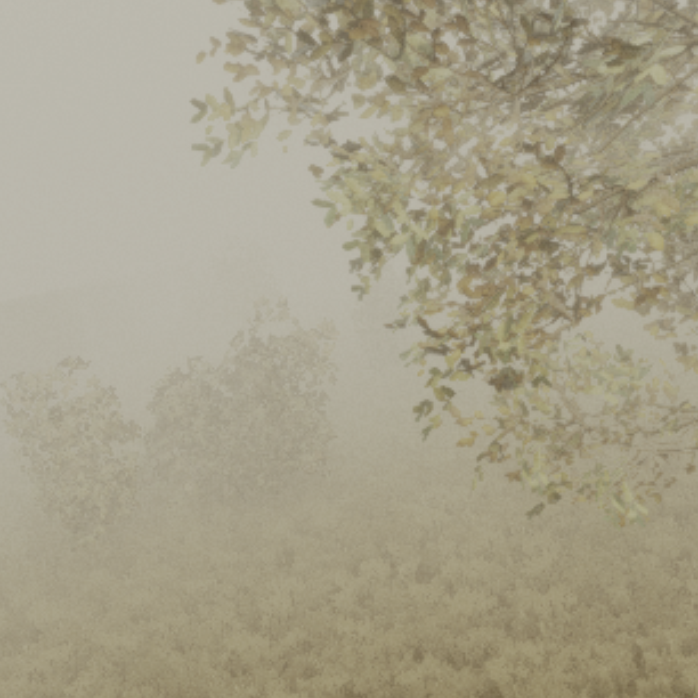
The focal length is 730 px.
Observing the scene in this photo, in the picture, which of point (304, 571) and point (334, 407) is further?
point (334, 407)

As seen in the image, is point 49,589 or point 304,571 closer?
point 304,571

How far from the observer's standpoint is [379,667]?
376 inches

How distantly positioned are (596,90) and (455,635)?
26.3 feet

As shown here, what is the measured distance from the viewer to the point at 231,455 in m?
17.3

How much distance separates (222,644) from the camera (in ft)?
35.7

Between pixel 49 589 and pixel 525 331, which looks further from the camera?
pixel 49 589

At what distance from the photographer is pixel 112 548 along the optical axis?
1560cm

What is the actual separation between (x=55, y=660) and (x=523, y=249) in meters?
9.73

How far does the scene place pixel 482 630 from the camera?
10299 mm

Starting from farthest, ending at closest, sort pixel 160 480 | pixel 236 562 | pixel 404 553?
pixel 160 480
pixel 236 562
pixel 404 553

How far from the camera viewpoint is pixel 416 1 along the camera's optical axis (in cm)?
512

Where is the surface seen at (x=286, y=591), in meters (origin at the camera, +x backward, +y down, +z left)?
(-11.95, 4.03, 1.06)

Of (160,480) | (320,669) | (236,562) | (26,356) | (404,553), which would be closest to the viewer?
(320,669)

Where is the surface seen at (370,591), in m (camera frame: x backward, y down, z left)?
(-12.17, 4.08, -0.34)

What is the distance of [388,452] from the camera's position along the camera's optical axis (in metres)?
18.7

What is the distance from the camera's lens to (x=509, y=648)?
9.56 metres

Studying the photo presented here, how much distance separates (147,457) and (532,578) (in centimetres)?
1081

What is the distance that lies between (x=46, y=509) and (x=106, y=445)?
8.07 ft

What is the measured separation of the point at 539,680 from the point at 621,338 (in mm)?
20400

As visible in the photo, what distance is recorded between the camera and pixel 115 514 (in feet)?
52.5

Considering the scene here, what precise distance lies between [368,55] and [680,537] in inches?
380
